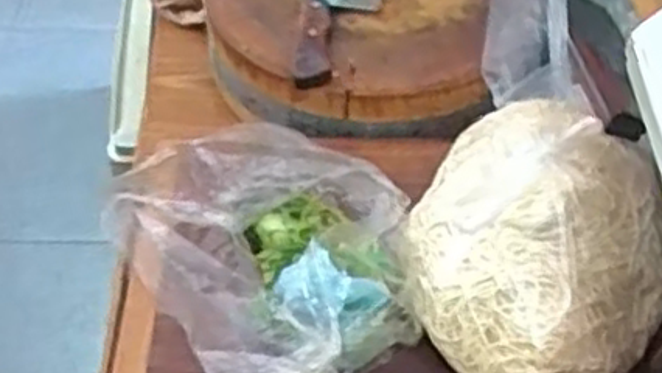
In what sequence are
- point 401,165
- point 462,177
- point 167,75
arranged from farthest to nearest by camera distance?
point 167,75 > point 401,165 > point 462,177

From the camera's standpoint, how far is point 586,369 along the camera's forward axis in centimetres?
66.1

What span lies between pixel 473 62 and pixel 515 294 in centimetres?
25.6

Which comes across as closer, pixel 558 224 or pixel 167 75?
pixel 558 224

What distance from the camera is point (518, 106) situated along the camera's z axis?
2.611 feet

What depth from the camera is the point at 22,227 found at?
1.802 meters

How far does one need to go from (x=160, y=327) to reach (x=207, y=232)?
7.8 centimetres

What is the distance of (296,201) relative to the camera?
757 mm

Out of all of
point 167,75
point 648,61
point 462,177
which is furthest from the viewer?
point 167,75

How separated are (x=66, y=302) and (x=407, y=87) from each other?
105.0 cm

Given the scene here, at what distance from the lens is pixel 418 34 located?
90.6 cm

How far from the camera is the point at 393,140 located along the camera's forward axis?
84.9 cm

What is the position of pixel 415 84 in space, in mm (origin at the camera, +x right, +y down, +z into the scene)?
(69, -83, 853)

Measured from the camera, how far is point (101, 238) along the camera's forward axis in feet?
5.817

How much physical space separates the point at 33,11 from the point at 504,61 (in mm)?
1543

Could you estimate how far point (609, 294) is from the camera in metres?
0.677

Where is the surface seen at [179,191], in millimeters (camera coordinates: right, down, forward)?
(-104, 4, 732)

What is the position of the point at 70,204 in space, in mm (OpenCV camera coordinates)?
(-444, 31, 1829)

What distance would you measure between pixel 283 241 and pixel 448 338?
0.141 meters

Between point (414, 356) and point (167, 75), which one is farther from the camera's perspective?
point (167, 75)

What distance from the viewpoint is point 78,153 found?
6.192 feet

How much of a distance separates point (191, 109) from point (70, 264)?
89.1 centimetres

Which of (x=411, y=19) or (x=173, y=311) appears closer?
(x=173, y=311)
